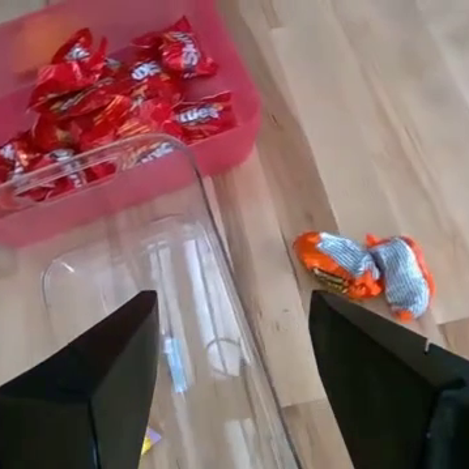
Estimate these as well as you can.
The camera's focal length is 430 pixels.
- How far apart are the jaw tips and the orange packet located at (365, 267)?
[A] 223 mm [B] 123 mm
- A
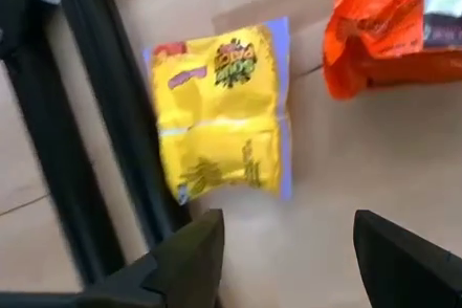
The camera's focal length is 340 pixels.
- How far apart are the jaw tips and the yellow packet located at (223, 109)?
[A] 167 mm [B] 82 mm
- B
